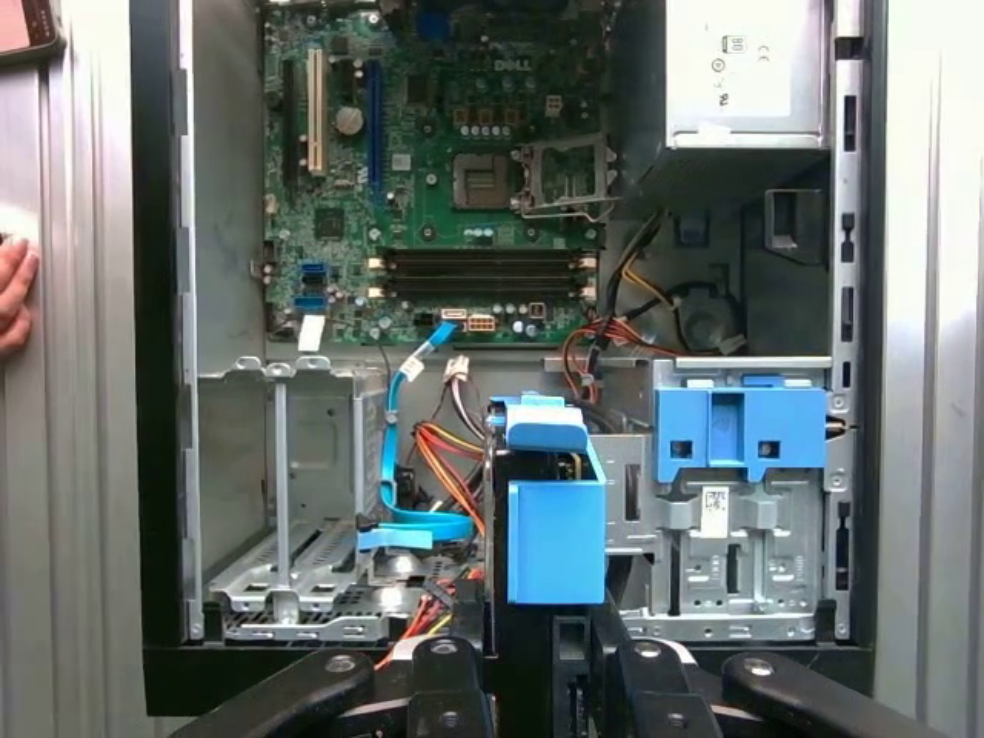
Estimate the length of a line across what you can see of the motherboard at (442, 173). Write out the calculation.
Physical size ≈ 24.6 cm
Edges: (266, 171), (611, 176)
Size in the image = √((611 − 266)² + (176 − 171)²) = 345 px
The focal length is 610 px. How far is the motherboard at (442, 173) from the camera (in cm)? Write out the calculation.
Depth = focal length × physical size ÷ size in the image = 610 × 24.6 ÷ 345 = 43.5 cm
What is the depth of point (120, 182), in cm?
45.7
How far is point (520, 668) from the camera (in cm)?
13.0
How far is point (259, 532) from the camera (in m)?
0.423
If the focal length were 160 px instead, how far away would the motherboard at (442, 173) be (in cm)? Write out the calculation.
Depth = focal length × physical size ÷ size in the image = 160 × 24.6 ÷ 345 = 11.4 cm
